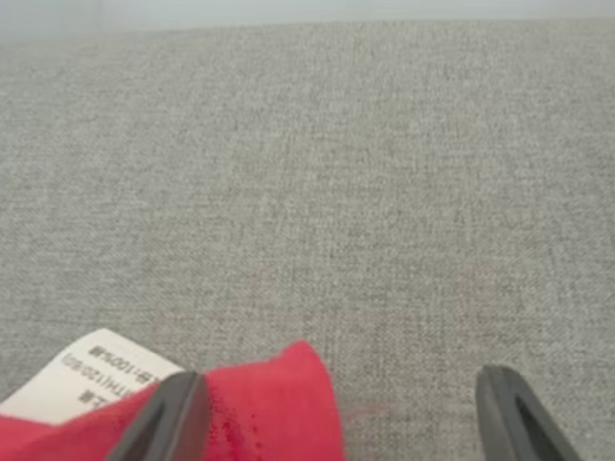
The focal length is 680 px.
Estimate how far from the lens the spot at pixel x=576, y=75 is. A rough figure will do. 21 centimeters.
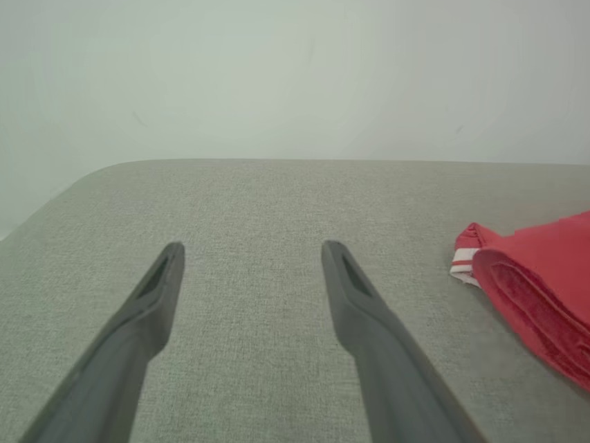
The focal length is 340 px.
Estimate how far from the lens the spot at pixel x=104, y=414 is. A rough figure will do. 6 centimeters.
